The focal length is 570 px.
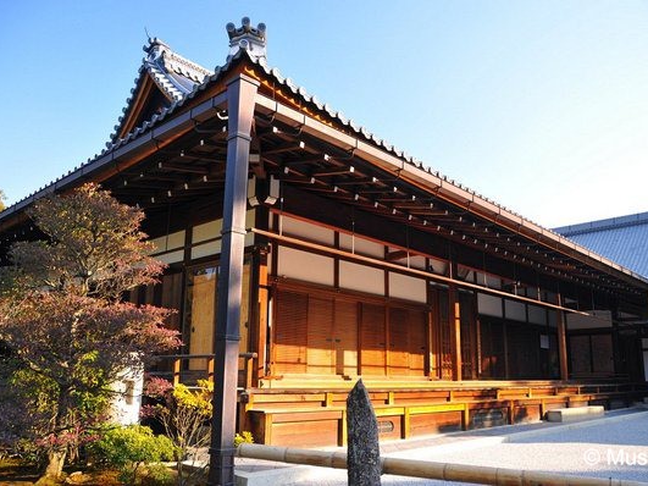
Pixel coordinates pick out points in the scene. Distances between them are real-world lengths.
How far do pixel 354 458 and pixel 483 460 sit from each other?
4195 mm

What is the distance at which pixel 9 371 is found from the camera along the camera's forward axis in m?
6.21

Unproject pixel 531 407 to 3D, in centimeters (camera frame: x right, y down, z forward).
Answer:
(422, 334, 1154)

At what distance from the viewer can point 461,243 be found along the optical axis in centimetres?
1180

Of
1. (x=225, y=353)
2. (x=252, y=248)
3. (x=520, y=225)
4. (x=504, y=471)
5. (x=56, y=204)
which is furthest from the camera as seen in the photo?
(x=520, y=225)

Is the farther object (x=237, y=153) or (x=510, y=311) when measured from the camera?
(x=510, y=311)

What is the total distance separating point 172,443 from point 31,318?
6.23 ft

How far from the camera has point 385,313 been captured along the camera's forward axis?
34.7 ft

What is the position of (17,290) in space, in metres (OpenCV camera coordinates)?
(-3.40, 0.52, 6.47)

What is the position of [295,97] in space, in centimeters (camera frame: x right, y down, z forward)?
(-31, -163, 643)

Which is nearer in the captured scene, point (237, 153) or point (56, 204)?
point (237, 153)

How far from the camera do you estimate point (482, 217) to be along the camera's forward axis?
951cm

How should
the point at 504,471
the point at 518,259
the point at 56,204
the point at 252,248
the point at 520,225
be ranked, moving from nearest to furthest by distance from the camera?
the point at 504,471
the point at 56,204
the point at 252,248
the point at 520,225
the point at 518,259

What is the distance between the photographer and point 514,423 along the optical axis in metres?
10.9

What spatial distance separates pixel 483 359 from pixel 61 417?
10.4 meters

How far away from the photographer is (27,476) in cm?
611

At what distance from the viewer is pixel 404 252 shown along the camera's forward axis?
412 inches

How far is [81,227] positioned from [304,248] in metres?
3.29

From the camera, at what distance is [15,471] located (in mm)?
6390

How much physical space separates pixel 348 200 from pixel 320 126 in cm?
305

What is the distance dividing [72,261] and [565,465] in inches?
241

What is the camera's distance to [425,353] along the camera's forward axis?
11.4 metres

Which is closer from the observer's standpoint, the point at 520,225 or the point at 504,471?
the point at 504,471
